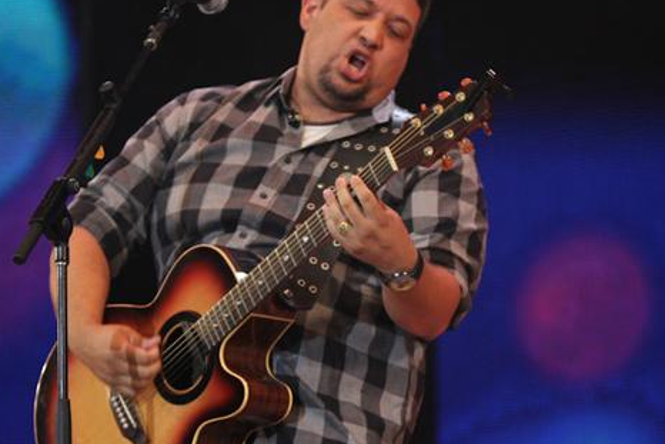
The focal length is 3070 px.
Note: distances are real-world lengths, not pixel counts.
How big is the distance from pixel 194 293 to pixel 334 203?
0.65 metres

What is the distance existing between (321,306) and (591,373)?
23.3ft

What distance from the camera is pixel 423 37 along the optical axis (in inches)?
505

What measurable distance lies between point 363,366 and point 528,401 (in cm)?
697

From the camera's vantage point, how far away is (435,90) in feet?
41.3

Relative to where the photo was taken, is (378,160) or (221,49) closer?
(378,160)

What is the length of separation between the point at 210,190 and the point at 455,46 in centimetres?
628

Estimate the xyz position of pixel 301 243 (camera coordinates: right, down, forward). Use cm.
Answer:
(-6, 4, 615)

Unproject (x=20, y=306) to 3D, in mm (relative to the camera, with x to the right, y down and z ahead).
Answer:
(-1316, 355, 12952)

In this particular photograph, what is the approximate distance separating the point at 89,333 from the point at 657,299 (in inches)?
284

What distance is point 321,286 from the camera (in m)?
6.17

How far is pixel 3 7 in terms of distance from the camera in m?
13.4

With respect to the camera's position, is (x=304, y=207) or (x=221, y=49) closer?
(x=304, y=207)

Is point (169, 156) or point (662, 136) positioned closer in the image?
point (169, 156)

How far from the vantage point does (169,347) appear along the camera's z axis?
6474 millimetres

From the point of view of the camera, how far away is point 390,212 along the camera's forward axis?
5.85m

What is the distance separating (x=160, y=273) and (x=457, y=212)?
88 centimetres

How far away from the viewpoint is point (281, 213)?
259 inches

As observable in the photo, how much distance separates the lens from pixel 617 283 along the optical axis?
44.4ft

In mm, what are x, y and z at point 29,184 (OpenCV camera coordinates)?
(-1296, -159, 13111)

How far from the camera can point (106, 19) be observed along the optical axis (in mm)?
12837
